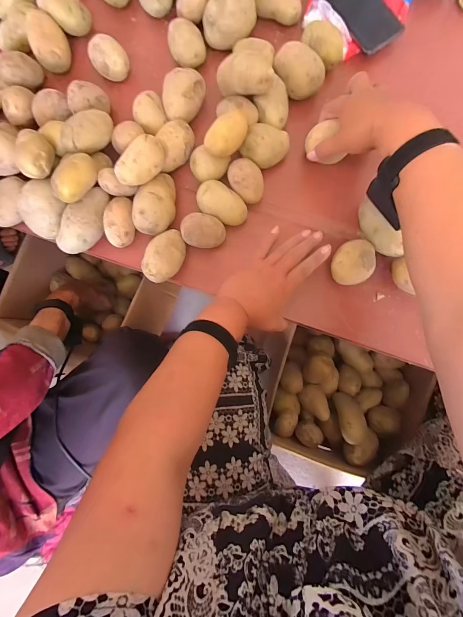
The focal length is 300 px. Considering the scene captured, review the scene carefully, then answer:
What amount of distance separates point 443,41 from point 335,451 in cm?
77.4

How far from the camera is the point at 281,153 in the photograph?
1.423 ft

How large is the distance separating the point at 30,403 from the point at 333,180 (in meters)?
0.574

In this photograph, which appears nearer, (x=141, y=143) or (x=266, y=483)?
(x=141, y=143)

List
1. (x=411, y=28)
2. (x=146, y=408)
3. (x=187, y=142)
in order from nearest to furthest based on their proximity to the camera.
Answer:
(x=146, y=408) → (x=187, y=142) → (x=411, y=28)

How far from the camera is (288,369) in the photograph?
2.132ft

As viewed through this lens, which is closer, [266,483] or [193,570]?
[193,570]

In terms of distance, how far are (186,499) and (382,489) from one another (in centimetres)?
32.0

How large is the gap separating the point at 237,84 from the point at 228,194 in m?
0.140

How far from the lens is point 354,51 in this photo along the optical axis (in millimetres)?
458

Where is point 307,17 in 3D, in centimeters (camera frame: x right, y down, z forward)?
(11.7, -44.4, 45.8)

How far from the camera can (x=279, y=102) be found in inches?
16.92

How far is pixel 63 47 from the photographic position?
46.5 centimetres

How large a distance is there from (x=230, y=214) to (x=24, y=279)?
1.697 feet

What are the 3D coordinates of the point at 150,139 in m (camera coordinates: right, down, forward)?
(-0.109, -0.227, 0.402)

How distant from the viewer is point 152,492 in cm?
23.2

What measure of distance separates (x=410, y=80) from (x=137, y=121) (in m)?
0.477

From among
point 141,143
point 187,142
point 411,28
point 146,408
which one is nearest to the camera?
point 146,408

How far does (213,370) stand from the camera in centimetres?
33.5

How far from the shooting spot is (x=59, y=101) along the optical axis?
44.3cm

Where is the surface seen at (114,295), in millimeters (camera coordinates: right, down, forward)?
(-313, -34, 799)

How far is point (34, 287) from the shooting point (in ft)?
2.291
